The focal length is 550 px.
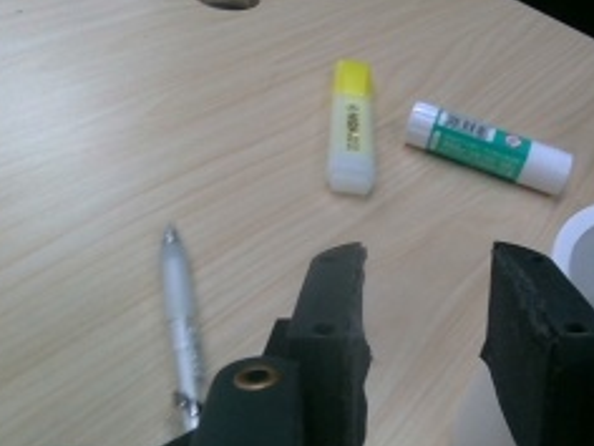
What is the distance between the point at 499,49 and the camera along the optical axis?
437 millimetres

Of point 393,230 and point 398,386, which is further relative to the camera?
point 393,230

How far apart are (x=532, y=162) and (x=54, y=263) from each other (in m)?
0.25

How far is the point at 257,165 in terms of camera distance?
0.989 ft

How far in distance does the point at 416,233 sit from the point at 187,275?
116 mm

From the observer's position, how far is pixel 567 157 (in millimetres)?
296

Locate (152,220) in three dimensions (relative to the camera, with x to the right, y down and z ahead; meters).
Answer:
(-0.066, -0.001, 0.266)

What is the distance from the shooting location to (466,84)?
0.39 metres

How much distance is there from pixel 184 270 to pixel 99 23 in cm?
22.5

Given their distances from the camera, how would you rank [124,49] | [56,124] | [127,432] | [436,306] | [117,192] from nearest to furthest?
[127,432] < [436,306] < [117,192] < [56,124] < [124,49]

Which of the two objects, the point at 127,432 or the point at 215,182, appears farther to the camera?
the point at 215,182

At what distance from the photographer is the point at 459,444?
0.622 ft

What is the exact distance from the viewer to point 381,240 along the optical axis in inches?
10.66

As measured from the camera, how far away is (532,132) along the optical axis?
0.36m

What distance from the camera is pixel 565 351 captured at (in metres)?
0.07

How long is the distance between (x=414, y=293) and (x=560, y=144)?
181mm

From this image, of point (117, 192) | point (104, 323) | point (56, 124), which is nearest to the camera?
point (104, 323)

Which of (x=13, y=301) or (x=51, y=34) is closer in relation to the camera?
(x=13, y=301)

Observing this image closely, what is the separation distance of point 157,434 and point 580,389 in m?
0.16

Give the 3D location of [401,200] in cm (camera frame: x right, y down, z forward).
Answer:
(5.7, -1.2, 29.4)

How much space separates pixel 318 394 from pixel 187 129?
10.26 inches

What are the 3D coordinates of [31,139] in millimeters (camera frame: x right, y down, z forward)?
(-131, -41, 297)

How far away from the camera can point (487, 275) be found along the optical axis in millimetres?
262
